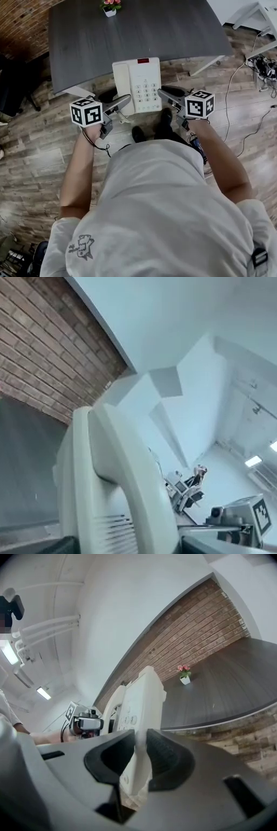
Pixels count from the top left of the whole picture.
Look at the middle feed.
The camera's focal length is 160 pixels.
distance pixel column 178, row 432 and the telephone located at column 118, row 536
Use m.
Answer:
2.62 m
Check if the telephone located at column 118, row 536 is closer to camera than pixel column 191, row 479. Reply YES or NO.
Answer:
YES
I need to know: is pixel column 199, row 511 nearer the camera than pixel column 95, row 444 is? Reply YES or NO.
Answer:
NO
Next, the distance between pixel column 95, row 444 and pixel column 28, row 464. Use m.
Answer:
0.49 m
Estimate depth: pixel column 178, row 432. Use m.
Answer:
2.62 m
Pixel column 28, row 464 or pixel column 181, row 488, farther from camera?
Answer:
pixel column 181, row 488
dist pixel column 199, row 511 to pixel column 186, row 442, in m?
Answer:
3.20 m
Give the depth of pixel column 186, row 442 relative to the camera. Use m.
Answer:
3.29 m
